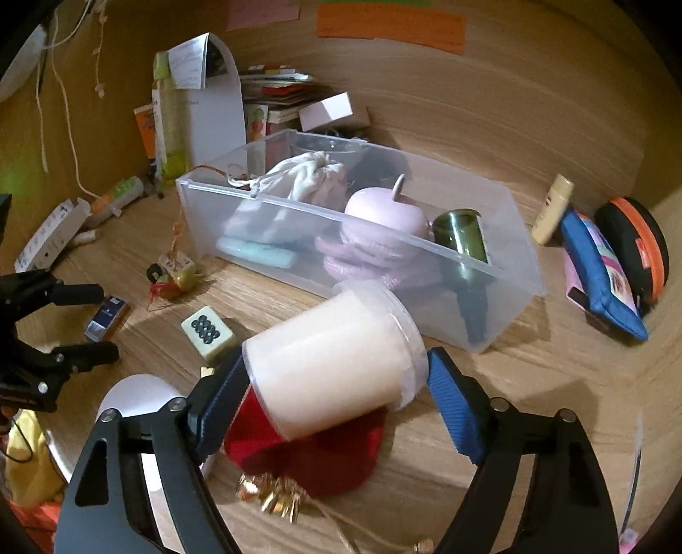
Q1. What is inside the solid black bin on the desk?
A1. The bin is clear plastic, not black.

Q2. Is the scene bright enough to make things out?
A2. Yes, it's fairly well lit.

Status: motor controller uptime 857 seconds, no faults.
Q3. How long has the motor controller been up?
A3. The motor controller has been up for 857 seconds.

Q4. In this picture, how far from the camera is the point at [417, 319]?
A4. About 6.6in from the camera.

Q5. How far off is the point at [434, 145] from whoever took this picture?
A5. The point at [434, 145] sits about 12.3in away.

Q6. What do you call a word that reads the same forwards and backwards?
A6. A word that reads the same in both directions is called a palindrome.

Q7. Need to know the nearer one: the red pouch near [324, 452] or the point at [469, 243].
A7. Closer: the red pouch near [324, 452]

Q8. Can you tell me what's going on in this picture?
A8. A black gripper is holding a pale cup-shaped container above a cluttered wooden desk, with a clear plastic bin of assorted items behind it.

